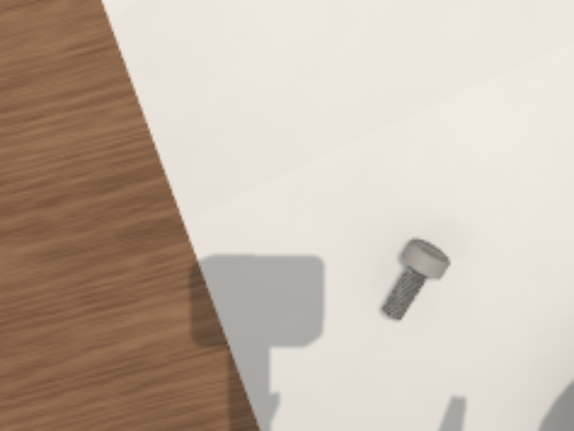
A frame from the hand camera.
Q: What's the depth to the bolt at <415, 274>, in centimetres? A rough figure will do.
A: 27 centimetres.
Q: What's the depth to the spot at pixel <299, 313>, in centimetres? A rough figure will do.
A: 30 centimetres.
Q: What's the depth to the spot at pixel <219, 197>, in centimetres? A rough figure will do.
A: 29 centimetres.
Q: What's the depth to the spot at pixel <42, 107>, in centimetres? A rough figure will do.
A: 29 centimetres.
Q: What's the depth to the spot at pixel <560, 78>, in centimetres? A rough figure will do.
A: 26 centimetres.
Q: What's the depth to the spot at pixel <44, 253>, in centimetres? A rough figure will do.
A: 31 centimetres.
